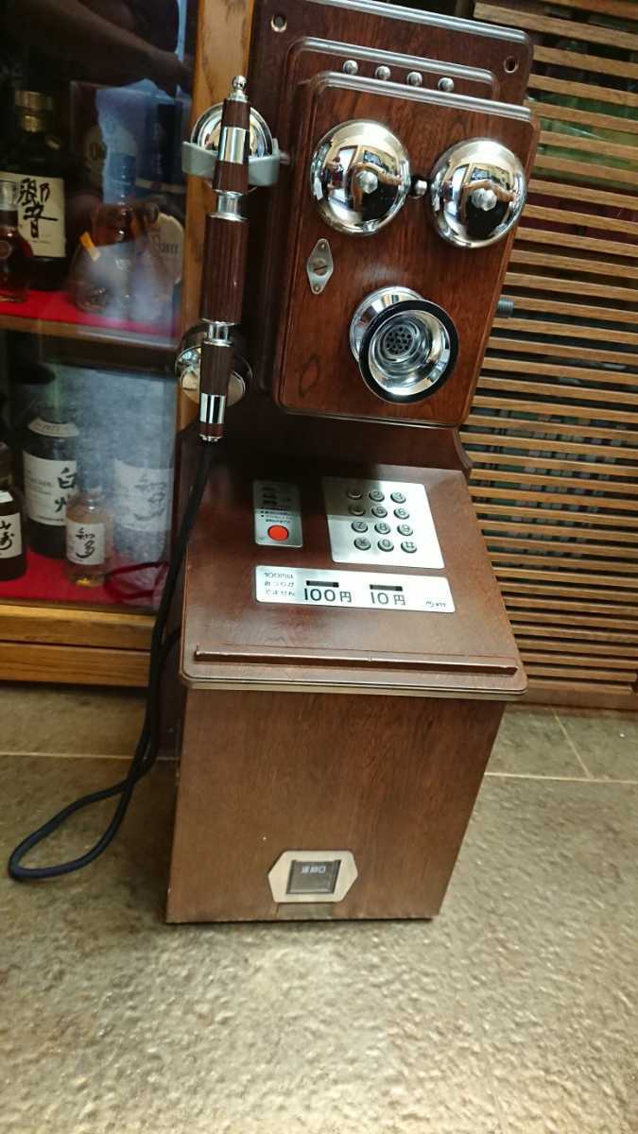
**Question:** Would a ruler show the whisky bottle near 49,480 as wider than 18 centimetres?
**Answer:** nope

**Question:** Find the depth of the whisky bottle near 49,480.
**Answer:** Estimated at 172.9 centimetres.

